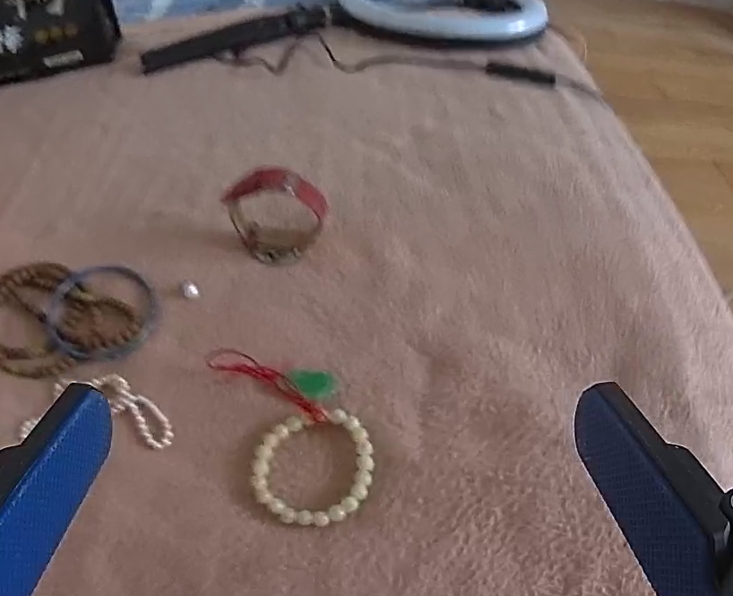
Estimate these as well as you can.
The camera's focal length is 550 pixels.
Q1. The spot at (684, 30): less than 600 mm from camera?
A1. No.

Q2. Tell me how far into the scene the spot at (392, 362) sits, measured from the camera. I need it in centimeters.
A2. 29.1 cm.

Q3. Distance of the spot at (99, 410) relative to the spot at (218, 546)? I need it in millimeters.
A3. 153 mm.

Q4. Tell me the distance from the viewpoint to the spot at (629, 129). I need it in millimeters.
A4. 1000 mm.

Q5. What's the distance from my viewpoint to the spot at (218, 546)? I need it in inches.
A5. 9.0 in.

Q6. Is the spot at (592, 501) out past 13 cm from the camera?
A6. Yes.

